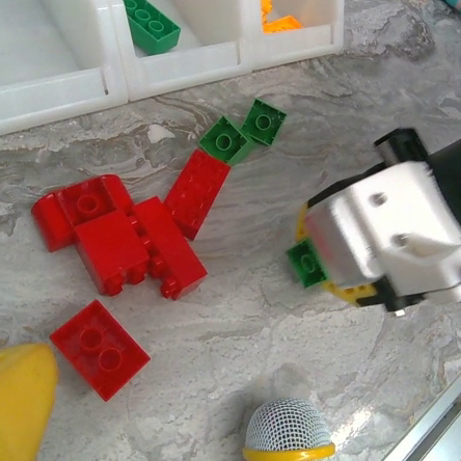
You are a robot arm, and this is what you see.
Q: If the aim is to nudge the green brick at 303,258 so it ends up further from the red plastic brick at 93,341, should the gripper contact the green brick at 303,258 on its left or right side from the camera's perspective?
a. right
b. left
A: b
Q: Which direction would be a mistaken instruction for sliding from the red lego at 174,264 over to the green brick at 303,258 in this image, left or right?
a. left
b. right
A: a
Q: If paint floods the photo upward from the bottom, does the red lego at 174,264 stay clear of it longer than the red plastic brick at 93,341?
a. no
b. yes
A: b
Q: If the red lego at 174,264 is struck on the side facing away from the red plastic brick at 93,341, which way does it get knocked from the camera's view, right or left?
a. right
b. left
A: b
